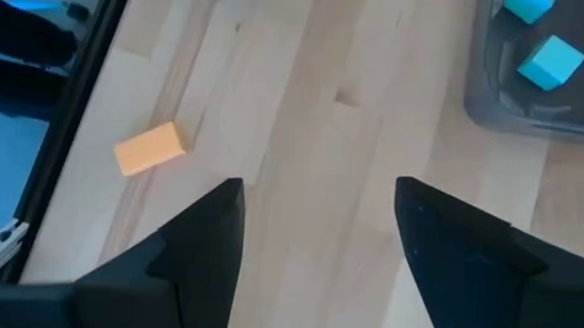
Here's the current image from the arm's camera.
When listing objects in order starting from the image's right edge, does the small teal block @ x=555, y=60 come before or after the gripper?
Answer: before
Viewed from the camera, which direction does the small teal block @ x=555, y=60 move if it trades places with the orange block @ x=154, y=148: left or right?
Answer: left
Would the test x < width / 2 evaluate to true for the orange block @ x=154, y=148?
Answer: yes
